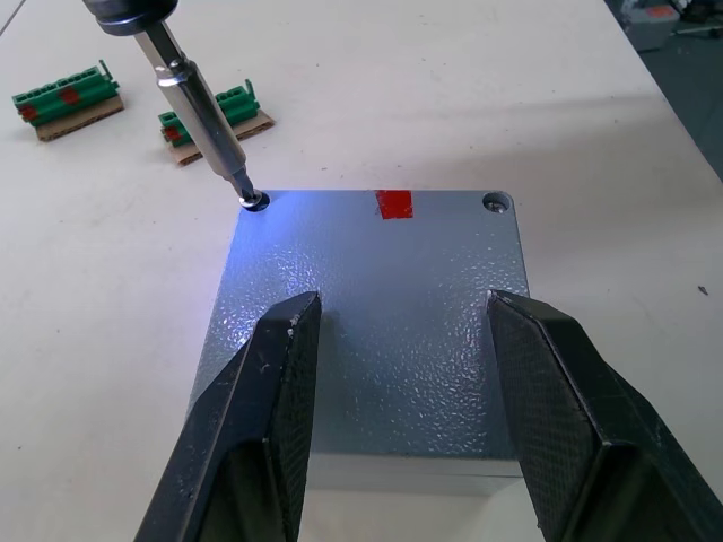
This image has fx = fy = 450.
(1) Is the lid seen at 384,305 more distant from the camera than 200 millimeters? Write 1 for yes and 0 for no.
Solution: 0
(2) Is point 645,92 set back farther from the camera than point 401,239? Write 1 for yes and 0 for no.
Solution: 1
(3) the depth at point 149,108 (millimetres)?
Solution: It's roughly 239 millimeters from the lens.
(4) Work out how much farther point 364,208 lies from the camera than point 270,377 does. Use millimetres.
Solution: Point 364,208 is 53 millimeters farther back.
